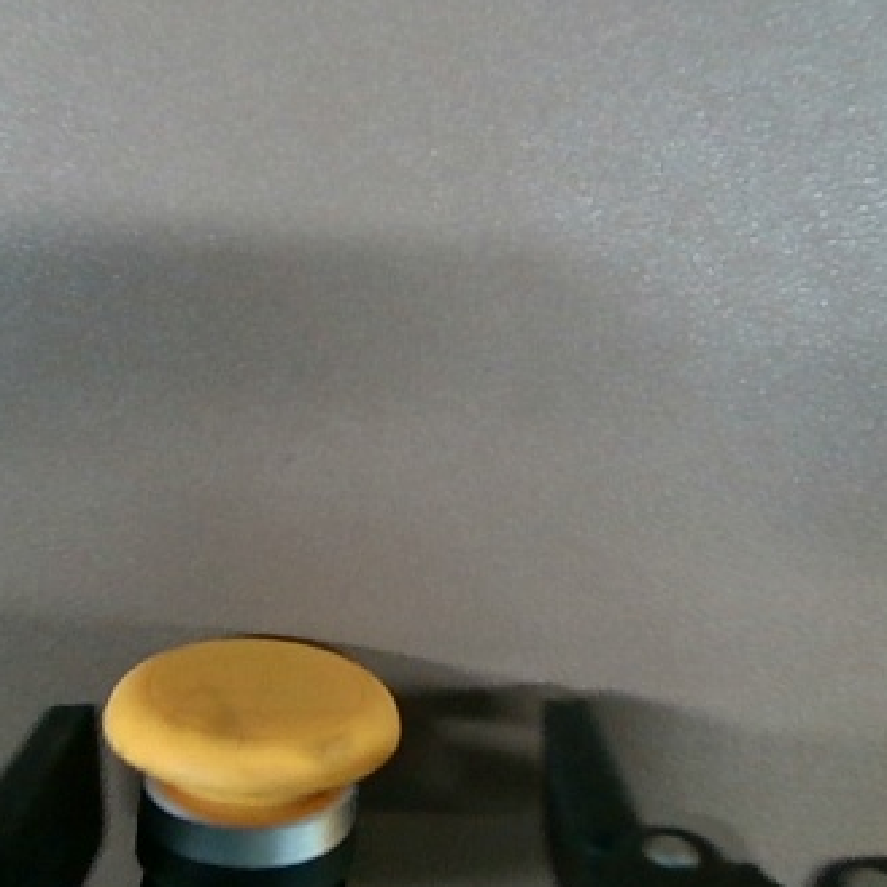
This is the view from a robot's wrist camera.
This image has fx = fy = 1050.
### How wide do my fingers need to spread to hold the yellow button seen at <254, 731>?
About 3.7 cm

